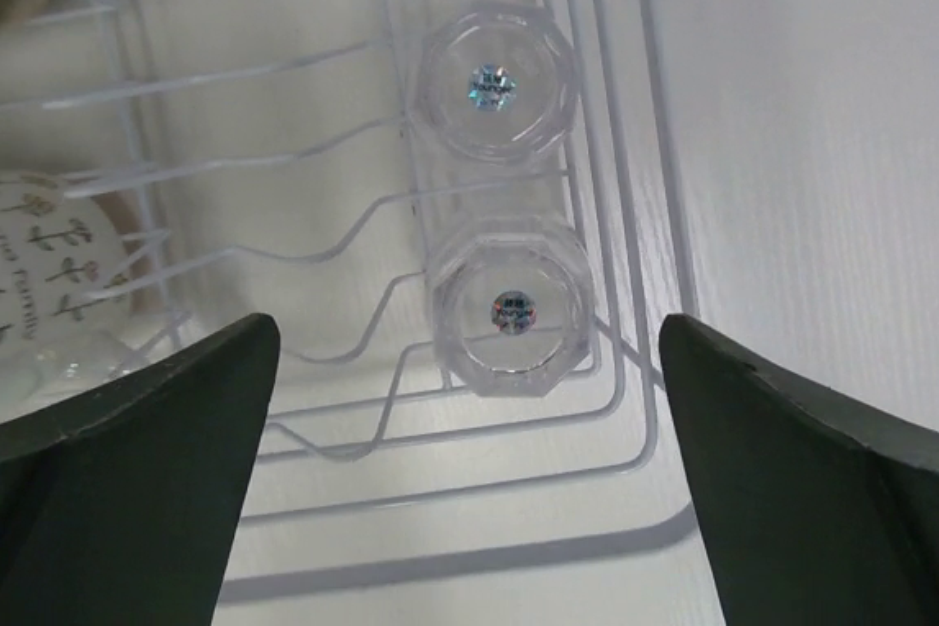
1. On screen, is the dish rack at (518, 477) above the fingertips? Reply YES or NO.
NO
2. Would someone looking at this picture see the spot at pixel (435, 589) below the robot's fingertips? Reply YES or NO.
YES
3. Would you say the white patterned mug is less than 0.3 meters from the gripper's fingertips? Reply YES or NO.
YES
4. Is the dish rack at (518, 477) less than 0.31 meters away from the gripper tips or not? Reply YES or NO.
YES
